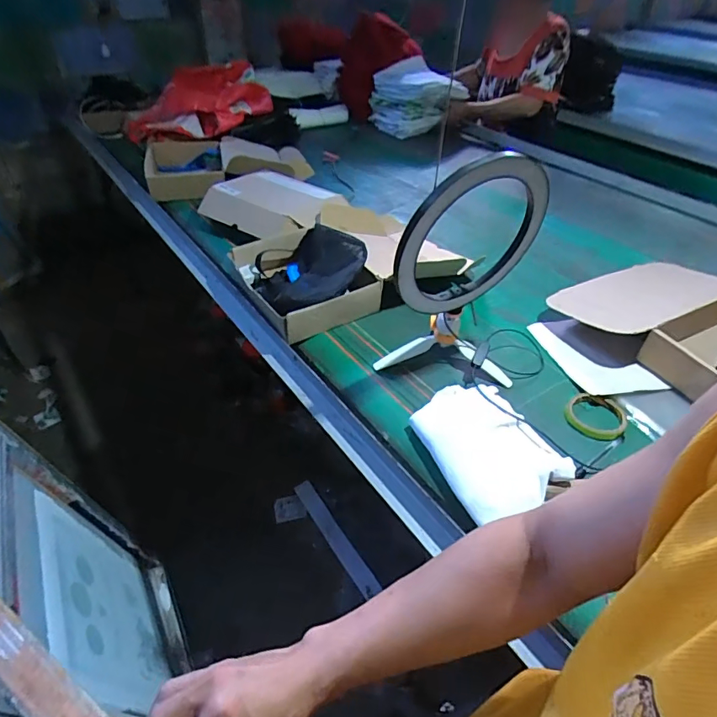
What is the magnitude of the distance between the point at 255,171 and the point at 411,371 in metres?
0.718

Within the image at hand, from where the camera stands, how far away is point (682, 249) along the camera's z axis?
1195 millimetres

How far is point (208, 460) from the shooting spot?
5.249ft

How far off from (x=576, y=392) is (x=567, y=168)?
932 mm

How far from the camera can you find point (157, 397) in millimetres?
1808

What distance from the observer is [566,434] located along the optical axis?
2.338ft

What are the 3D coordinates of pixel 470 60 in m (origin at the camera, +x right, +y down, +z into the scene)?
(0.402, -1.076, 1.697)

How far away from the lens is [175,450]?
1597 mm

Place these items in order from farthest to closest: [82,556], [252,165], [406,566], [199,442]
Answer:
[199,442], [406,566], [252,165], [82,556]

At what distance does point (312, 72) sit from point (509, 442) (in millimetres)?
1605

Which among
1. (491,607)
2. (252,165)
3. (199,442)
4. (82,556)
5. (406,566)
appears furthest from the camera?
(199,442)

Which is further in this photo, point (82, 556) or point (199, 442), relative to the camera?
point (199, 442)

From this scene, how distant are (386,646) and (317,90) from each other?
1.857 meters

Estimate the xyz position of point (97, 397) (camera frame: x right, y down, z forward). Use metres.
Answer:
(-0.957, 0.143, 1.724)

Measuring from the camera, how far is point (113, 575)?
108.5cm

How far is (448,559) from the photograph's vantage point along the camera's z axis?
1.359 feet

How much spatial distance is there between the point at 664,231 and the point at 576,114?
3.479 ft

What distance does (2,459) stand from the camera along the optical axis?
2.755 ft

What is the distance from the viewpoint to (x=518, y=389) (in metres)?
0.794

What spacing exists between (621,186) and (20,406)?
7.184 feet

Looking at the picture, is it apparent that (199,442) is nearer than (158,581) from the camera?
No

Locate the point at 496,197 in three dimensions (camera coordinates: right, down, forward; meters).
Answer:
(0.313, -0.367, 1.072)

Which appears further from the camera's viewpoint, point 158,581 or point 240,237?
point 158,581
